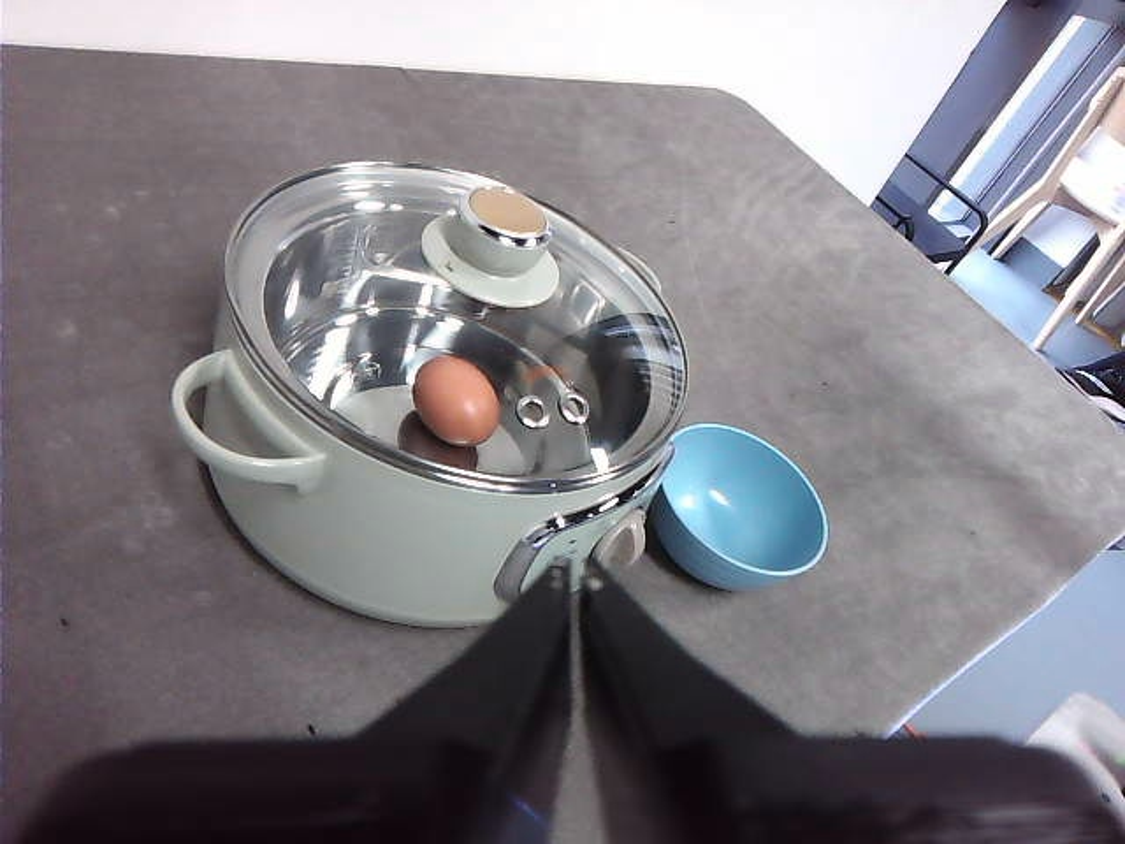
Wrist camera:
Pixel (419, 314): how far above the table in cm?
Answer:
around 7.4 centimetres
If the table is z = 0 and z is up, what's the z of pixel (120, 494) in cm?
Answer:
around 0.0 centimetres
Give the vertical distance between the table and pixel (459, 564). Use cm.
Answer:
around 8.2 centimetres
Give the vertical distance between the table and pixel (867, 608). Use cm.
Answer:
around 0.0 centimetres
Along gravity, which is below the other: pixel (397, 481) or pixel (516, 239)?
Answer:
pixel (397, 481)
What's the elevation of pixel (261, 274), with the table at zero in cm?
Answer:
around 12.9 centimetres
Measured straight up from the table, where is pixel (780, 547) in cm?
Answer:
around 3.0 centimetres
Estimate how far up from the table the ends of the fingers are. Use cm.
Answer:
around 28.2 centimetres
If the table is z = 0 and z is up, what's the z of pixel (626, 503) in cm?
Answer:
around 11.3 centimetres
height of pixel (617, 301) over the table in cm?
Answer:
around 12.0 centimetres
